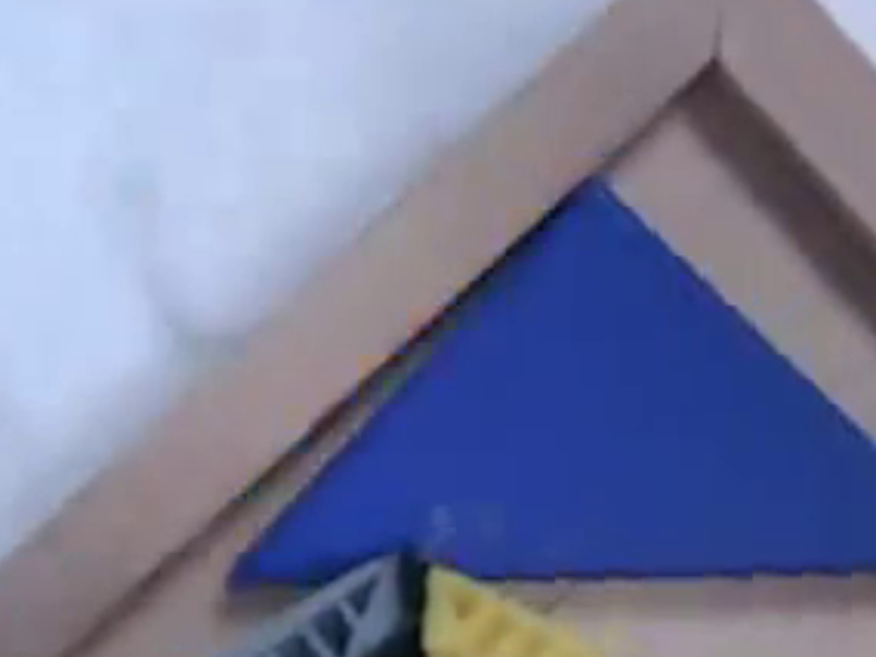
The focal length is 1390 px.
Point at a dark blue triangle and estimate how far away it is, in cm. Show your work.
Location: (615, 430)
Opposite edges: (599, 183), (609, 574)
Span in pixels = √((609 − 599)² + (574 − 183)²) = 391 px
Physical span ≈ 3.6 cm
Distance = focal length × physical span / span in pixels = 1390 × 3.6 / 391 = 12.8 cm
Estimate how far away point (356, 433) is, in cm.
12.9
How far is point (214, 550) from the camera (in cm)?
13.1
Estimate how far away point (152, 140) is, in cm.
13.0
